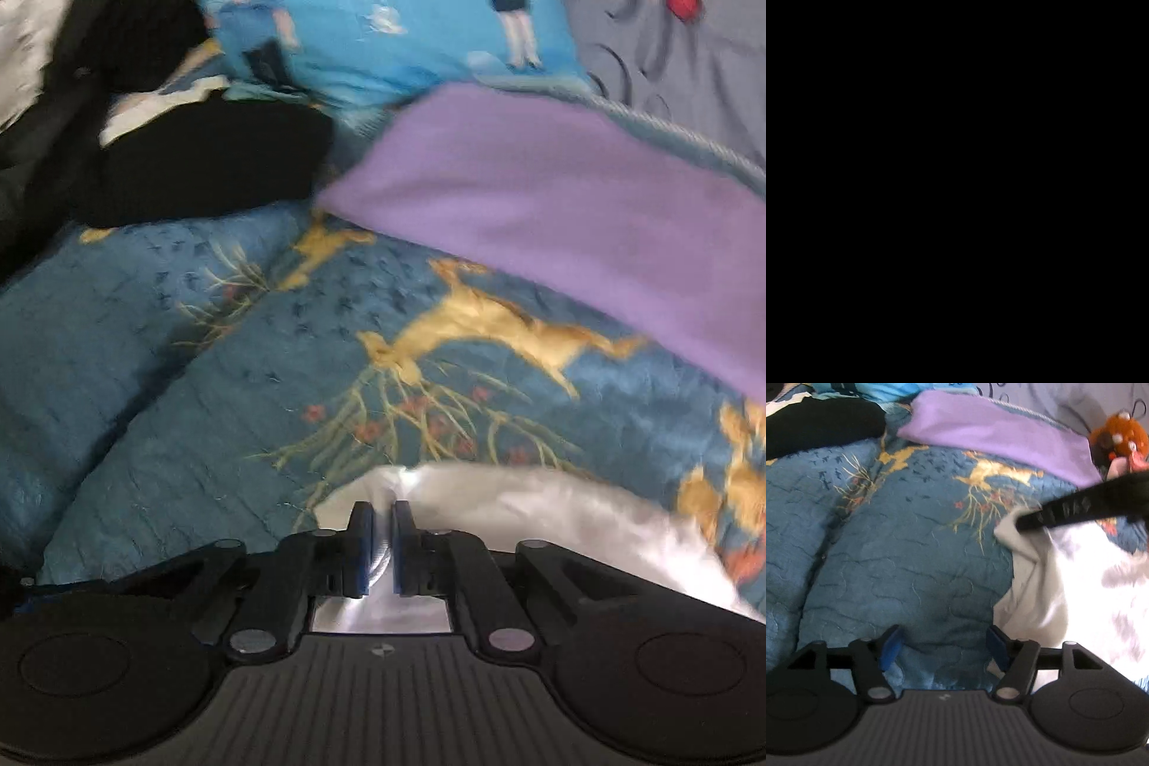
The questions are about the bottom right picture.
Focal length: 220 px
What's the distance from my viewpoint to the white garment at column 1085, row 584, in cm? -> ~20.8 centimetres
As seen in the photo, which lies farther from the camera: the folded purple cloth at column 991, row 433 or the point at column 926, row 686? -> the folded purple cloth at column 991, row 433
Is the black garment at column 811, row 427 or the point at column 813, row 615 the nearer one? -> the point at column 813, row 615
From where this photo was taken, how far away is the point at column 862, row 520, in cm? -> ~22.4 centimetres
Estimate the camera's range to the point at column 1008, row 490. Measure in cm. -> ~26.5 centimetres
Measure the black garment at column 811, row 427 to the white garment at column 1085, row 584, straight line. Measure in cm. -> ~43.6 centimetres
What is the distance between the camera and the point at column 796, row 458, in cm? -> ~20.9 centimetres
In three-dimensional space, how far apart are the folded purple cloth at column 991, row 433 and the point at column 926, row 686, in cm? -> ~35.6 centimetres
